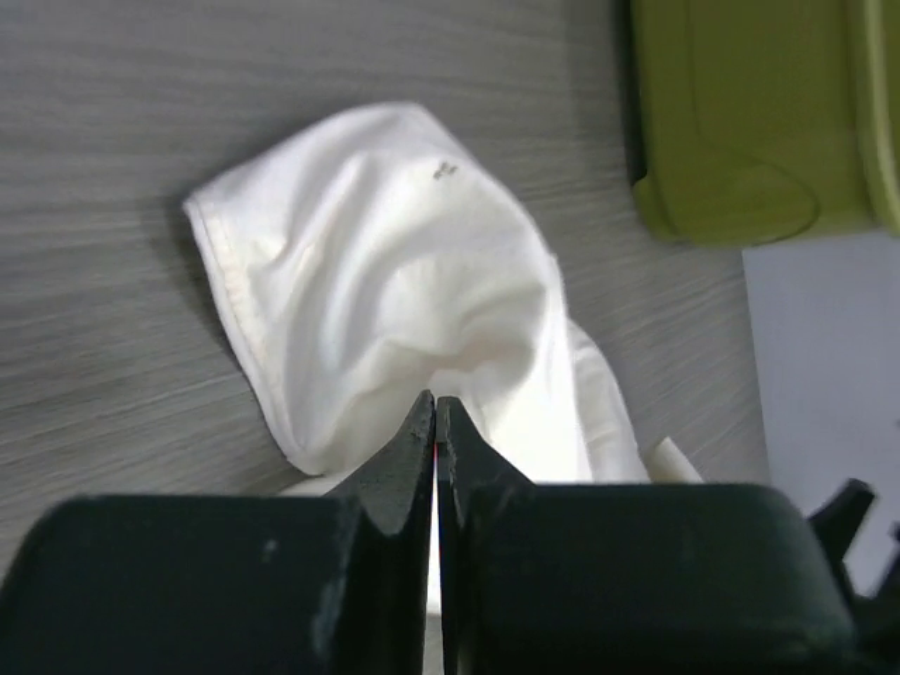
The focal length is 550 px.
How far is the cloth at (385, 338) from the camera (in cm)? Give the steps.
Real size ~ 13.5 cm
Opposite edges: (254, 390), (558, 271)
Size in the image = sqrt((558 - 254)**2 + (390 - 271)**2) = 326 px
Distance = focal length * real size / size in the image = 550 * 13.5 / 326 = 22.8 cm
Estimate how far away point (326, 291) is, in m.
0.219
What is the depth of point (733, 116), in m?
0.376
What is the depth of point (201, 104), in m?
0.222
